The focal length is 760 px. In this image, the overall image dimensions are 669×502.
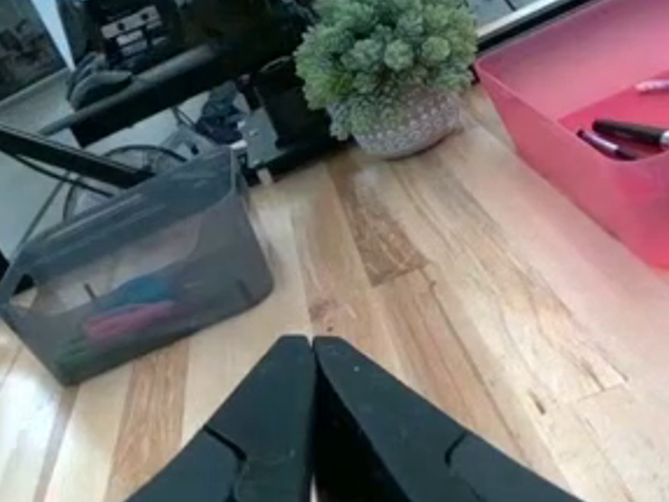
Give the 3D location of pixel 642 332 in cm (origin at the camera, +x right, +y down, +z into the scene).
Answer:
(13.8, 3.7, 36.4)

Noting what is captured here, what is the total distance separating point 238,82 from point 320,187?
0.472ft

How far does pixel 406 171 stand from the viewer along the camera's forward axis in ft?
2.063

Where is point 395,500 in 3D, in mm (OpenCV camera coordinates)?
(5, 22, 69)

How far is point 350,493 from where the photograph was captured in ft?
0.273

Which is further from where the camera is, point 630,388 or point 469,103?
point 469,103

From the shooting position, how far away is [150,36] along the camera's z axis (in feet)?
1.859

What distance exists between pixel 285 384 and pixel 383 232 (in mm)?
468

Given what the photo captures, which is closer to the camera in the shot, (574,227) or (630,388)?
(630,388)

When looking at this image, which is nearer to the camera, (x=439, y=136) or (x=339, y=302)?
(x=339, y=302)

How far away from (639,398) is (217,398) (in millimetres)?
232

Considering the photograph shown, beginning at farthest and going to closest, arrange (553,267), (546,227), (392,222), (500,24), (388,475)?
1. (500,24)
2. (392,222)
3. (546,227)
4. (553,267)
5. (388,475)

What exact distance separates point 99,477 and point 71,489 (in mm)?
19

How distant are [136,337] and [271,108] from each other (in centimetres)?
29.4

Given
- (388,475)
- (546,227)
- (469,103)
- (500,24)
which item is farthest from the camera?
(500,24)

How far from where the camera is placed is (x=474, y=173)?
0.579 m

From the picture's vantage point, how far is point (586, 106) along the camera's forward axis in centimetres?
59.5

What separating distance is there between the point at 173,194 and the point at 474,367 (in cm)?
33.7

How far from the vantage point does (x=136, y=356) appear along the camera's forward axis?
21.16 inches

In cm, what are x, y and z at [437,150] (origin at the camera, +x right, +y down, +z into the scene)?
(8.3, -8.3, 64.2)

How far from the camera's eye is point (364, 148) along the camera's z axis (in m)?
0.647

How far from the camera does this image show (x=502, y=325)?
408mm

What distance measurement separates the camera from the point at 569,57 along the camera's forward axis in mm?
583
